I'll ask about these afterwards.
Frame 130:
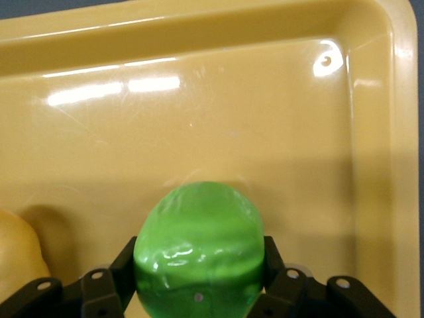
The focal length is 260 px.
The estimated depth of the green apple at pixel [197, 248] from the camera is 113 millimeters.
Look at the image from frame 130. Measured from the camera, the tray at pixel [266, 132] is 174 millimeters away.
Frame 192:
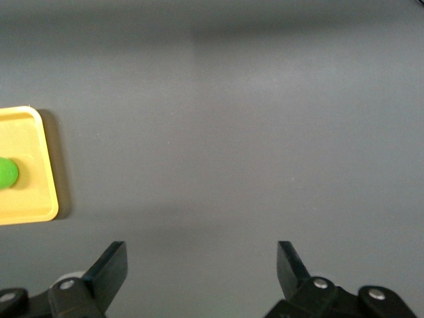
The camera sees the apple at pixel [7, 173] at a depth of 573 millimeters.
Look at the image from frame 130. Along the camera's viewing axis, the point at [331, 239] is 179 millimeters out.
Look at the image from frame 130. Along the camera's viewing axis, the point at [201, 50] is 169 millimeters out.
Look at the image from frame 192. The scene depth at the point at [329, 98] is 552 millimeters.
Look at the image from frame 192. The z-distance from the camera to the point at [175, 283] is 636 millimeters.
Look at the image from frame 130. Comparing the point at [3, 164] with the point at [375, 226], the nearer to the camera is the point at [375, 226].
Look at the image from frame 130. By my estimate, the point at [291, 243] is 182 millimeters from the camera.
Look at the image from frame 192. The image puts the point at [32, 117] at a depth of 590 millimeters.
